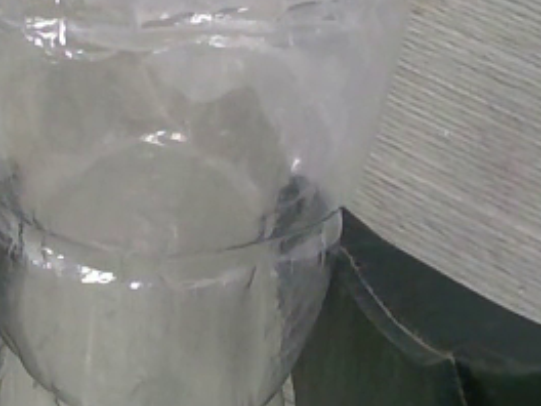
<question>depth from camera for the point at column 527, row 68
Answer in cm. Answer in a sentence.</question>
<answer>The depth of the point at column 527, row 68 is 26.1 cm.</answer>
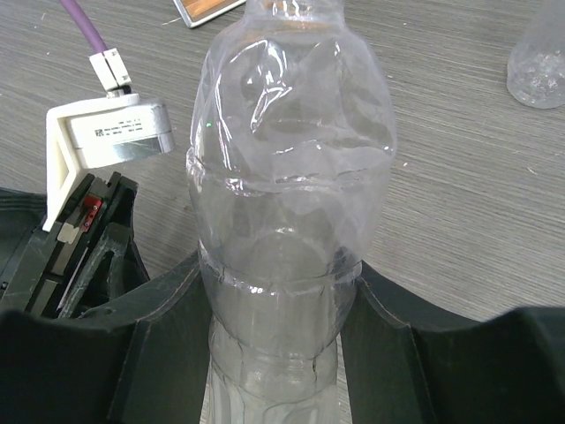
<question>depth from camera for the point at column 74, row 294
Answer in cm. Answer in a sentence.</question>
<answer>The depth of the point at column 74, row 294 is 16.3 cm.</answer>
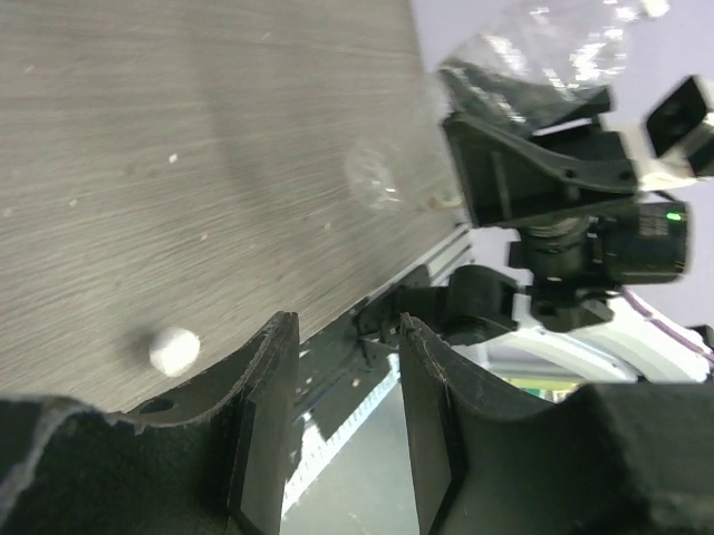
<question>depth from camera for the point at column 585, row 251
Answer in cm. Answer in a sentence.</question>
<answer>The depth of the point at column 585, row 251 is 34.7 cm.</answer>
